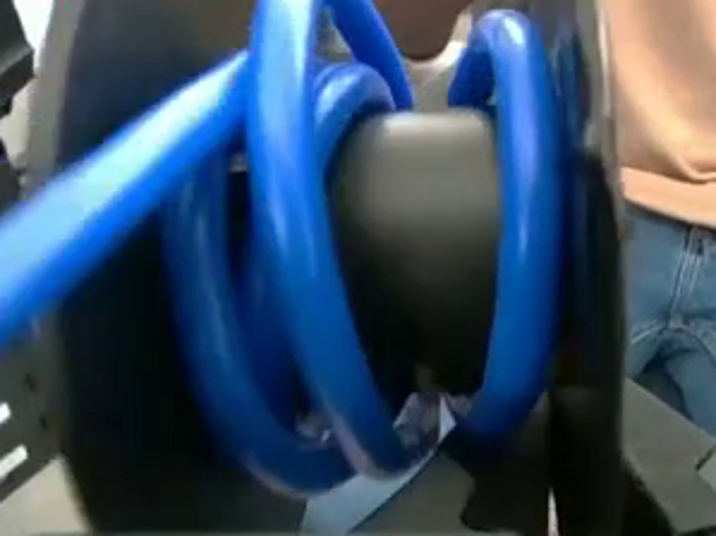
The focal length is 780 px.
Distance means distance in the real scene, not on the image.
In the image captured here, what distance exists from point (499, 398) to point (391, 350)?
0.064ft

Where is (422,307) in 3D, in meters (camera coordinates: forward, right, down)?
(0.088, 0.008, 0.004)

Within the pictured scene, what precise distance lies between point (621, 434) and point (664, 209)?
692mm

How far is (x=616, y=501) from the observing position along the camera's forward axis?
65mm

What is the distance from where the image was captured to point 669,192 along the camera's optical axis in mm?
698

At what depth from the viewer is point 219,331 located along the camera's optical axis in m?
0.08

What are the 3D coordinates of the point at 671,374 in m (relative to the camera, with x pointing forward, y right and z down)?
(0.703, 0.298, 0.102)

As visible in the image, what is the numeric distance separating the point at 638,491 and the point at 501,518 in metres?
0.01

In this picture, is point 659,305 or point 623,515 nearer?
point 623,515

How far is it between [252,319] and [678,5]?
63.4 centimetres

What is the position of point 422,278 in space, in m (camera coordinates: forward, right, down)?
(0.087, 0.008, 0.001)

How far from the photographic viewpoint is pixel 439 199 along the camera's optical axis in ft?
0.29

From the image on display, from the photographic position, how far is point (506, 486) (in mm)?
64

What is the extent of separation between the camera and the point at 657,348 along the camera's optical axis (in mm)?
718

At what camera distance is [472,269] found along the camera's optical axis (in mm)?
86

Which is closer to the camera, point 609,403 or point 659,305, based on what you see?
point 609,403

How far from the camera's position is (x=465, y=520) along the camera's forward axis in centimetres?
6.0

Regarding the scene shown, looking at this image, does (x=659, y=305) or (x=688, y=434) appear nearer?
(x=688, y=434)

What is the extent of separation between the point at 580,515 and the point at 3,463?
24.89 inches

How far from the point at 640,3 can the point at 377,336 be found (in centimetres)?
62.4

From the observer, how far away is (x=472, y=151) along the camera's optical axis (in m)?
0.09
